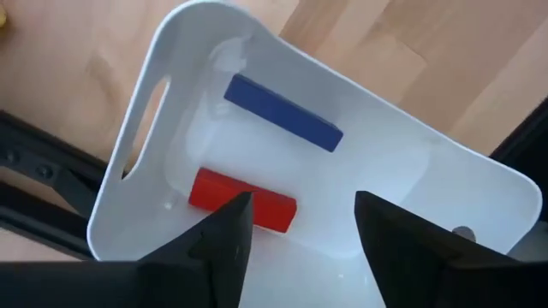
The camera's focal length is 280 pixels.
[request] Pushing the white tray at column 402, row 180 leftward: does that bring it nearer the image centre?
[reply] yes
[request] To line up the gripper with the red bar at column 214, row 189, which way, right or left, should the red bar at column 214, row 189 be moved in the camera's view?
[reply] right
[request] In top-left-origin pixel coordinates, would checking whether the y of the blue bar at column 282, row 111 is below the y of the red bar at column 214, row 189 numerically return true?
[reply] yes
